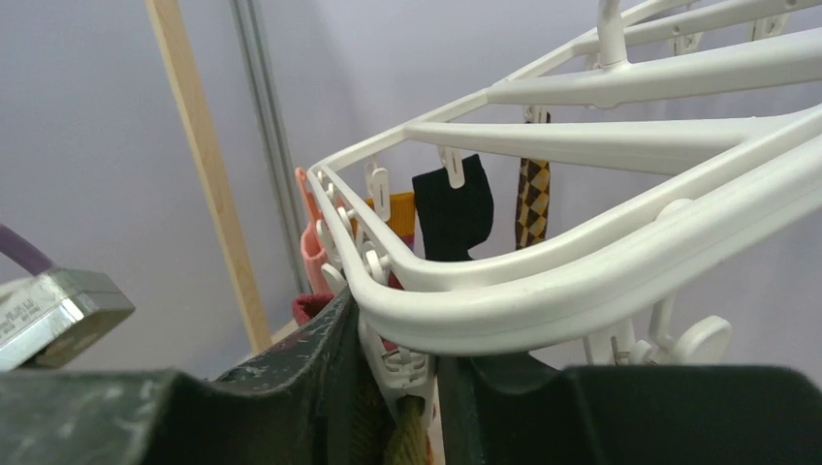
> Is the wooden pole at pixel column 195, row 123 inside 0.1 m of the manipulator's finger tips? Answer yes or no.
No.
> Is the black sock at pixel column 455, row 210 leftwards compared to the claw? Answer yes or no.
No.
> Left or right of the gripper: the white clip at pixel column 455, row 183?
Right.
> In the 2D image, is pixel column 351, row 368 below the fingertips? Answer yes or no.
Yes.
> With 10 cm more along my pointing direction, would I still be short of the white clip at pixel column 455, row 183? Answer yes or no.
Yes.
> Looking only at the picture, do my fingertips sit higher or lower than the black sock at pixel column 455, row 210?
Lower.
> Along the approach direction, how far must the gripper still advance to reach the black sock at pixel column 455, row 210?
209 mm.
